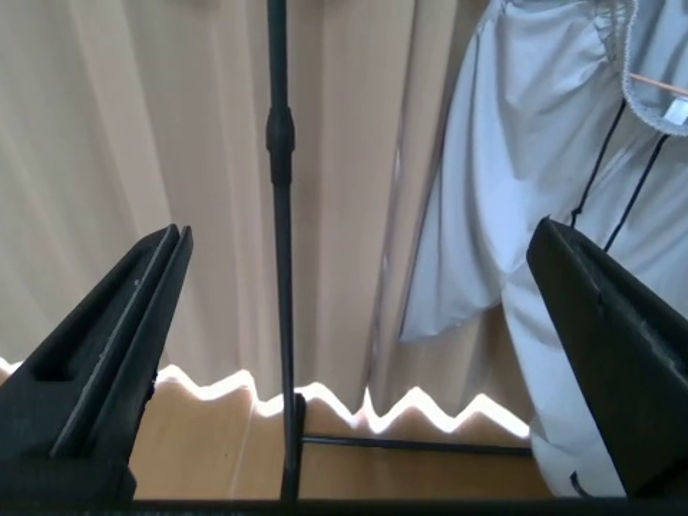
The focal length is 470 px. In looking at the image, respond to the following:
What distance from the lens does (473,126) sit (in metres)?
0.674

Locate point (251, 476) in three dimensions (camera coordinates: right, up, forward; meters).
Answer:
(-0.216, -0.502, 1.074)

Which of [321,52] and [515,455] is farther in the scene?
[515,455]

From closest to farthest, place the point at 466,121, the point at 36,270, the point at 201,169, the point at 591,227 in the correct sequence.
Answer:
the point at 591,227, the point at 466,121, the point at 201,169, the point at 36,270

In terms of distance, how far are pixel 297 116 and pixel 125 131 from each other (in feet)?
0.941

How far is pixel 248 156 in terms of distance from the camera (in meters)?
0.780

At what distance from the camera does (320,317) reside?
1064 mm

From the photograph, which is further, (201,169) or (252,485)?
(252,485)

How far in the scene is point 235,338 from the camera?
3.695 ft

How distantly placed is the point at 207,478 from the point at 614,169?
3.321ft

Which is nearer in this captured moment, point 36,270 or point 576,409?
point 576,409

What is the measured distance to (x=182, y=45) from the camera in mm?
674

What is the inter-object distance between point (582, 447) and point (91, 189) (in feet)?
3.008

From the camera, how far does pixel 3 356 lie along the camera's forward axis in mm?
1212

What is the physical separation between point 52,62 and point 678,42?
812 mm

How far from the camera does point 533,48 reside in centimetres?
57.1

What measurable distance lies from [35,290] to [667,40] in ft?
3.878

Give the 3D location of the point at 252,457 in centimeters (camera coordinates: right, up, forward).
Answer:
(-21.9, -47.3, 110.8)

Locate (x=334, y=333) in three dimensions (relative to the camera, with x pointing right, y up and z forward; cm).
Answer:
(-2.5, -16.8, 107.2)

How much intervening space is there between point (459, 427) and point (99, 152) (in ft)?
3.308

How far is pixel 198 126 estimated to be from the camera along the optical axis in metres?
0.761

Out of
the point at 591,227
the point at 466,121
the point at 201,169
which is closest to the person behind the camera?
the point at 591,227

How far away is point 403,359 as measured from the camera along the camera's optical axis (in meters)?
1.076
